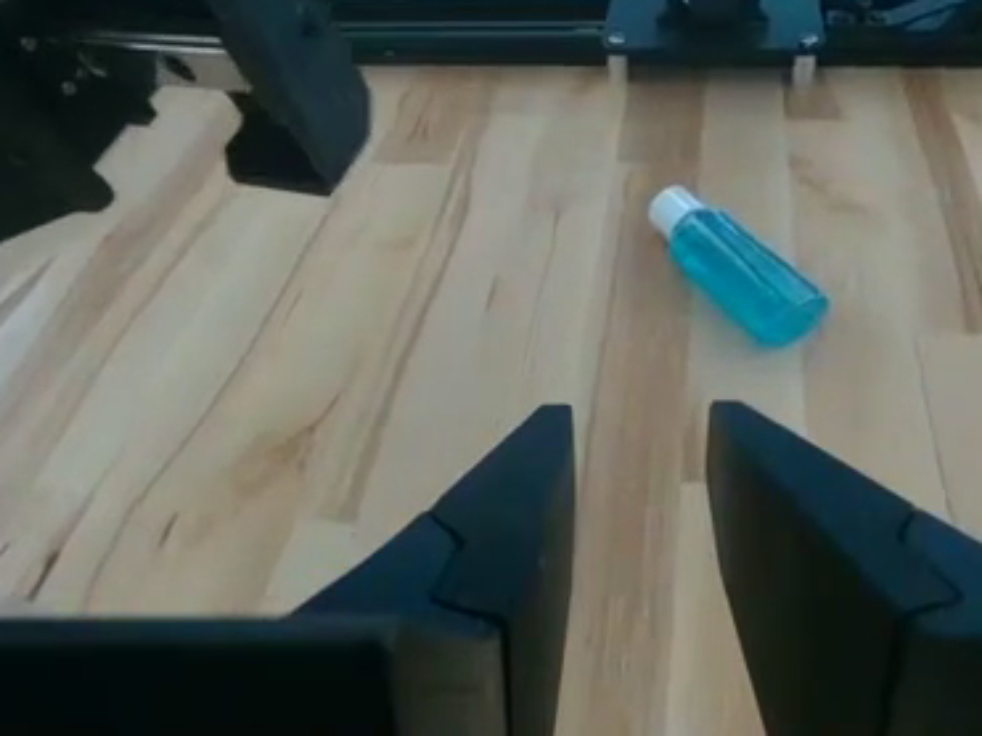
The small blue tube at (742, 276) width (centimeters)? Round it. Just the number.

3

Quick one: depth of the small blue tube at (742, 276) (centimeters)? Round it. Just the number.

34

